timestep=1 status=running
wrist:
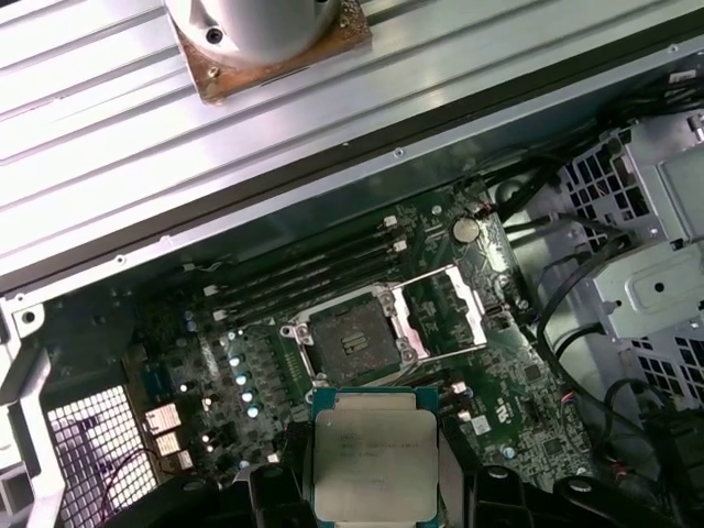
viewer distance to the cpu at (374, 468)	15 cm
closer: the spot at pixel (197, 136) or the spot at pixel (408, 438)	the spot at pixel (408, 438)
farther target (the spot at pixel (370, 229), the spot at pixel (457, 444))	the spot at pixel (370, 229)
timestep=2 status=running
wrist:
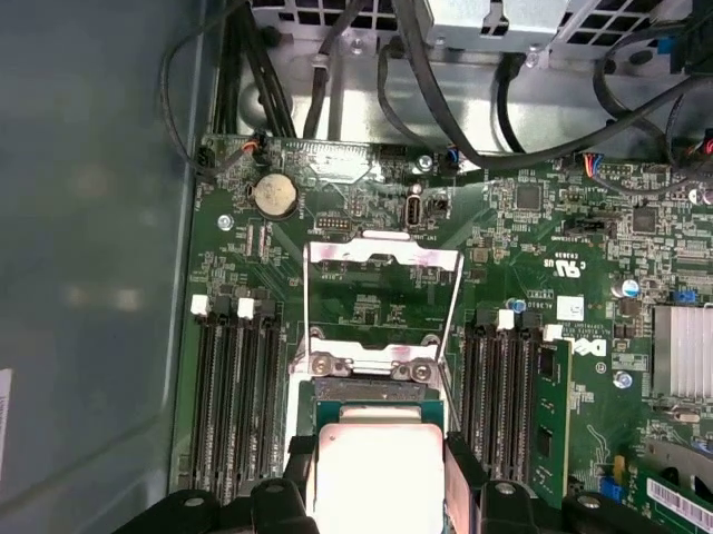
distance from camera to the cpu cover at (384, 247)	17 cm
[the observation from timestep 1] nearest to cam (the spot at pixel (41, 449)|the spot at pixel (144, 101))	the spot at pixel (41, 449)
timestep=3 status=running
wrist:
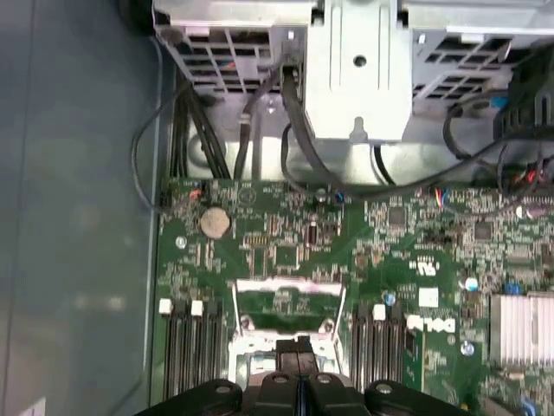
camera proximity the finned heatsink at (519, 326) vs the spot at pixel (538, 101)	the spot at pixel (538, 101)
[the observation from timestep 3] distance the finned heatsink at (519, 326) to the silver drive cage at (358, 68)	19 cm
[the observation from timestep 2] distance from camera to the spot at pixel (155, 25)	17 cm
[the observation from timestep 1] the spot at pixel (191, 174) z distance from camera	38 cm
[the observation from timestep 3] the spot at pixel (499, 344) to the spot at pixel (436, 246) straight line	7 cm
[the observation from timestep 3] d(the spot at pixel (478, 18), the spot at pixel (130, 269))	22 cm
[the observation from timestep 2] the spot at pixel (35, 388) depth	12 cm
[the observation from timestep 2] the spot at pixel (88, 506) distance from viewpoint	14 cm
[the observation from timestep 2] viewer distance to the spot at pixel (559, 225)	22 cm
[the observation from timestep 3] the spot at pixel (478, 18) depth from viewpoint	16 cm
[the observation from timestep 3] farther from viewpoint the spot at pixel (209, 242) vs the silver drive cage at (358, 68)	the spot at pixel (209, 242)
